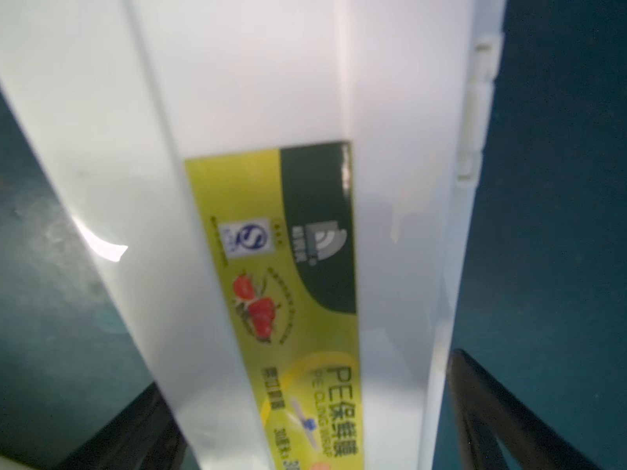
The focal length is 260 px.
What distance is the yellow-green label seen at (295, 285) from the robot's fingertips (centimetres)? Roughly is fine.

5 cm.

